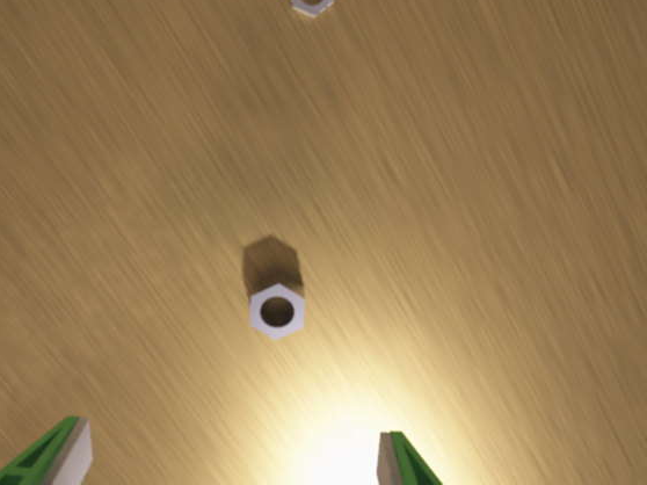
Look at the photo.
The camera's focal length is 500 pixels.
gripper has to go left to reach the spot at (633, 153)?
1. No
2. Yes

1

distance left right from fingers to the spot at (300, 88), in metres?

0.016 m right.

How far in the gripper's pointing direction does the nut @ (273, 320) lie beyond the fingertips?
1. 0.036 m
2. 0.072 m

2

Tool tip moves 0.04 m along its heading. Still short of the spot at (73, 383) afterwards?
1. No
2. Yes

2

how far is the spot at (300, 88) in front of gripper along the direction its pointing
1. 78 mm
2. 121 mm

1

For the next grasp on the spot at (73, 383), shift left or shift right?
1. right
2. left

2

